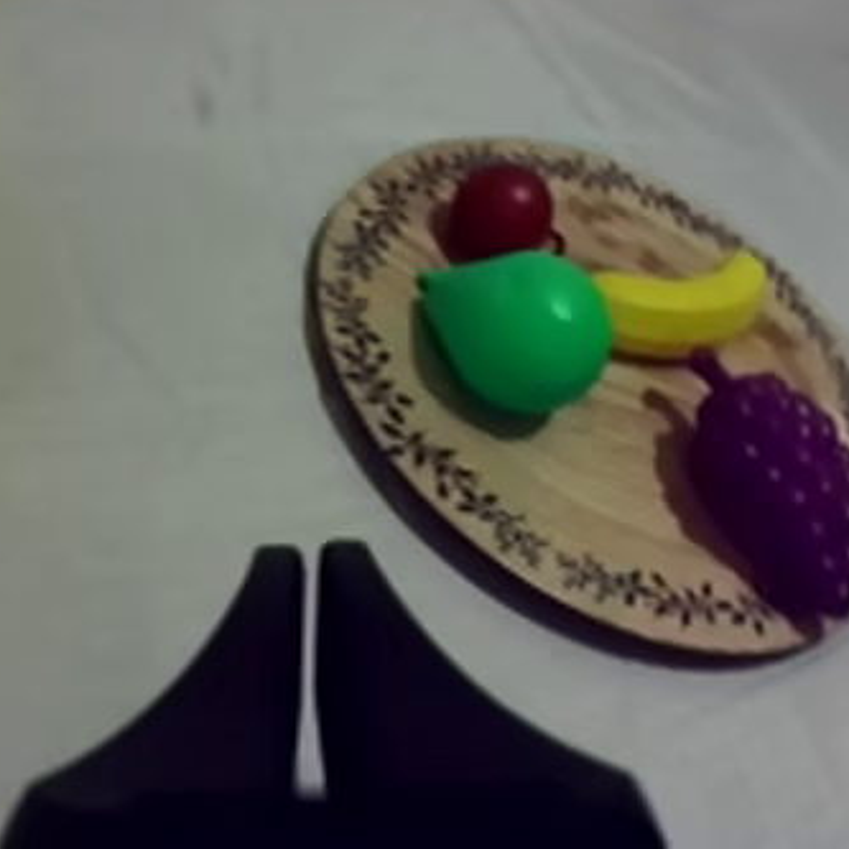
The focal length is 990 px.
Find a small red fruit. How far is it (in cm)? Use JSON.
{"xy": [500, 210], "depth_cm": 45.6}
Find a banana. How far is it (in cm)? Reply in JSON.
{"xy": [687, 299], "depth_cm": 44.7}
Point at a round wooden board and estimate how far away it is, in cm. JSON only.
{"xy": [631, 580], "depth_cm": 36.0}
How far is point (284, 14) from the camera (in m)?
0.606
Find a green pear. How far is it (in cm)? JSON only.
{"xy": [523, 330], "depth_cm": 37.7}
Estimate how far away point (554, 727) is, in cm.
32.1
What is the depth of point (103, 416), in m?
0.364
